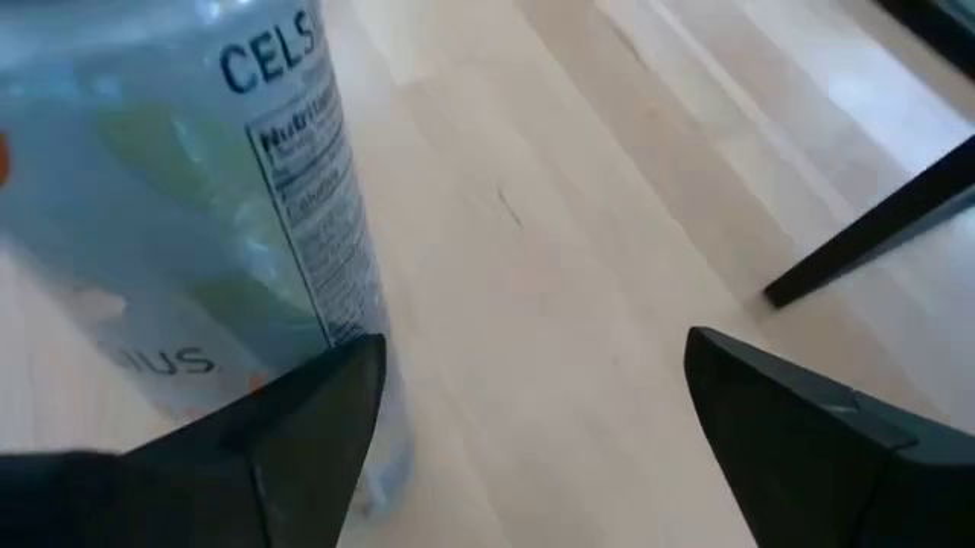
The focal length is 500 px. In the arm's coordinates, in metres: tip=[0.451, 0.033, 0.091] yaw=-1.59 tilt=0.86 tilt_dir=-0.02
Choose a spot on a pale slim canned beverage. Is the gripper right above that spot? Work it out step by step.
Pale slim canned beverage: at (185, 215)
Where the gripper would land: (509, 438)
Offset right in the picture ~ -0.052 m
Offset up in the picture ~ 0.003 m
Picture right, in the arm's axes = (cos(yaw), sin(yaw)) = (cos(-1.59), sin(-1.59)) = (-0.019, -1.000)
Picture up, in the arm's axes = (-sin(yaw), cos(yaw)) = (1.000, -0.019)
Move = offset right * picture right + offset up * picture up = -0.052 * (-0.019, -1.000) + 0.003 * (1.000, -0.019) = (0.004, 0.052) m
Goal = tip + move = (0.451, 0.033) + (0.004, 0.052) = (0.455, 0.085) m
Distance to move = sqrt(0.004**2 + 0.052**2) = 0.052 m
Lined up (within 0.02 m)? 0.052 >= 0.02, so no
